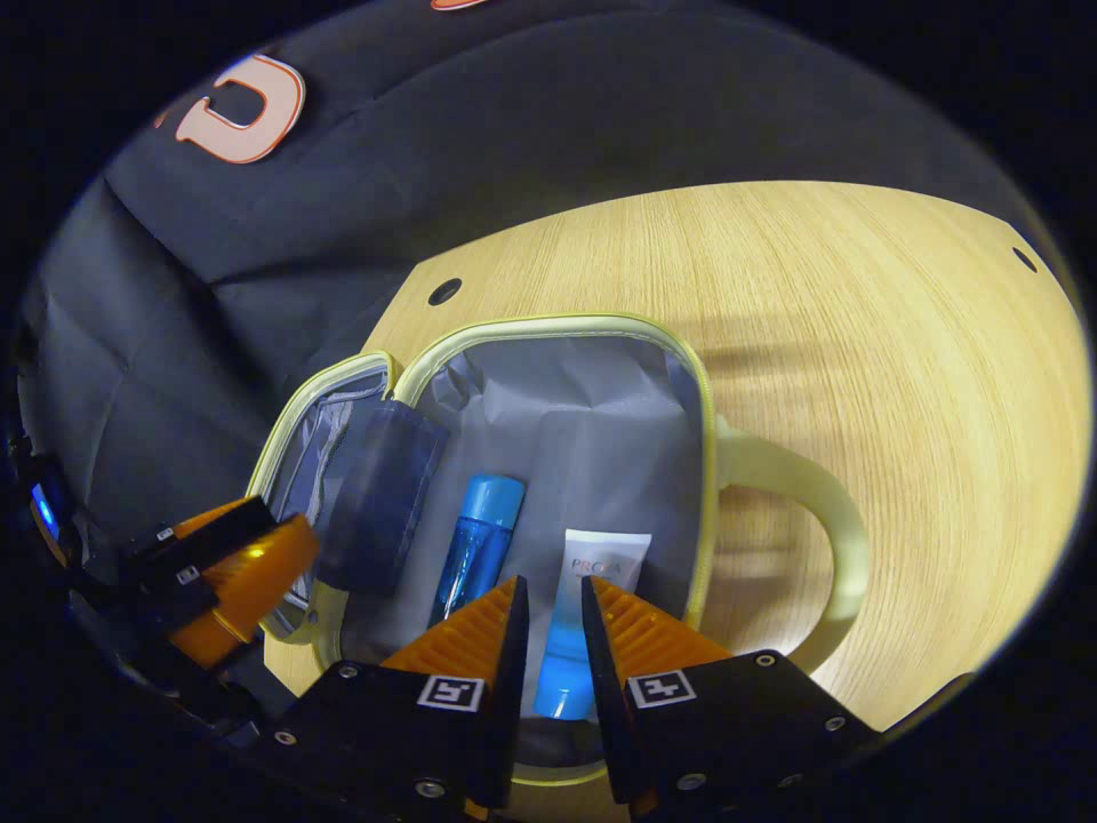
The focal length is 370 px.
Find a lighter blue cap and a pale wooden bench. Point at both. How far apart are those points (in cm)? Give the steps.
Lighter blue cap: at (496, 498), depth ~ 23.1 cm
Pale wooden bench: at (837, 342), depth ~ 18.8 cm
Offset in the image plane ~ 26.2 cm
Depth offset = 23.1 - 18.8 = 4.3 cm
Distance = sqrt(offset in the image plane**2 + depth offset**2) = sqrt(26.2**2 + 4.3**2) = 26.6 cm
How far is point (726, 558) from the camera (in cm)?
17.2
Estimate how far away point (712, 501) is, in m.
0.132
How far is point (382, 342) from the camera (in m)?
0.456
